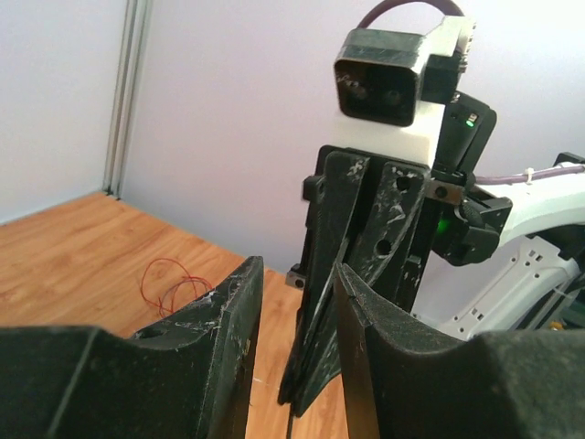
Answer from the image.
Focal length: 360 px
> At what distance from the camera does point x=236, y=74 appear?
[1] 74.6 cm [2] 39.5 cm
1
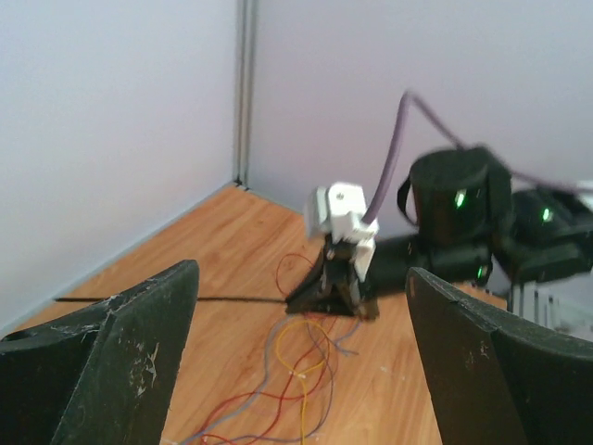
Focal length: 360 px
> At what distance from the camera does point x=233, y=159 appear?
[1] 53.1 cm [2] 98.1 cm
2
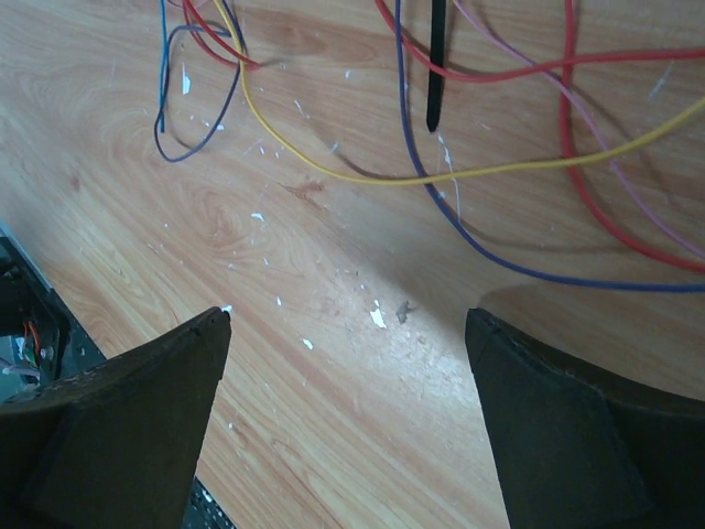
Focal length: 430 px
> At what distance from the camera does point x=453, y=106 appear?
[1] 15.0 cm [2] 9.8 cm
1
